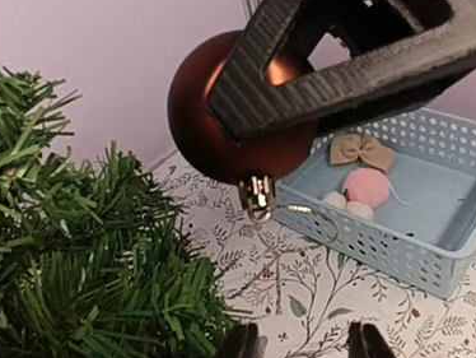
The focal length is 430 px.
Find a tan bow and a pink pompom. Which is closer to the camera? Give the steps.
Tan bow: at (350, 147), depth ≈ 62.3 cm
Pink pompom: at (367, 185), depth ≈ 51.3 cm
Comparison: 51.3 < 62.3
Closer: pink pompom
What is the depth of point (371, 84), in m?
0.10
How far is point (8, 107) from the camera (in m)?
0.13
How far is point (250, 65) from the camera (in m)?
0.11
